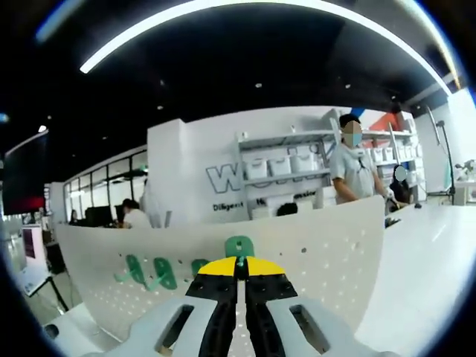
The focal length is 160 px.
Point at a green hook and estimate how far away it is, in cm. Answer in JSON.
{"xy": [239, 247], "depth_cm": 12.7}
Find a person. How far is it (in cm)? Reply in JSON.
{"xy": [350, 167], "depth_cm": 108.3}
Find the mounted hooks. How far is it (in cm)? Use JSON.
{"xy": [162, 272], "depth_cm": 14.9}
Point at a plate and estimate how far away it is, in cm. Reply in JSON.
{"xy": [327, 253], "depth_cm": 13.7}
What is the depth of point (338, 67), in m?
1.511
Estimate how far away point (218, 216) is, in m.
2.659
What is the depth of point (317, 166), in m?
2.090
